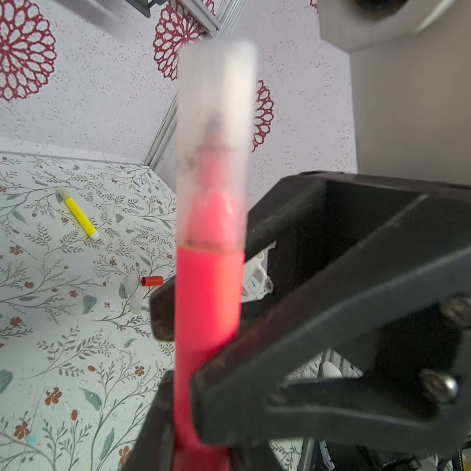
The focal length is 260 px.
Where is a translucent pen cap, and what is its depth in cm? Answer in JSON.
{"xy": [216, 62], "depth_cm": 4.7}
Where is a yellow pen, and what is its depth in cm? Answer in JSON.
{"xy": [64, 193], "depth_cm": 51.5}
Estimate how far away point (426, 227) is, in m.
0.06
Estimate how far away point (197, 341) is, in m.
0.06
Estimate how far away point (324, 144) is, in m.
0.65
